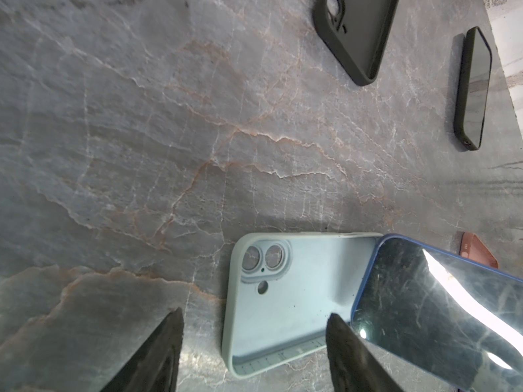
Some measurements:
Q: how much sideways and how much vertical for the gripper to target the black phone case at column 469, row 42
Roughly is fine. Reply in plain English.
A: Roughly 30 centimetres right and 13 centimetres up.
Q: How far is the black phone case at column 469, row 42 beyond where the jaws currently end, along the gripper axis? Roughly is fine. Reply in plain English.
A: Roughly 30 centimetres.
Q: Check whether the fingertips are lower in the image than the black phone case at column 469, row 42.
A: Yes.
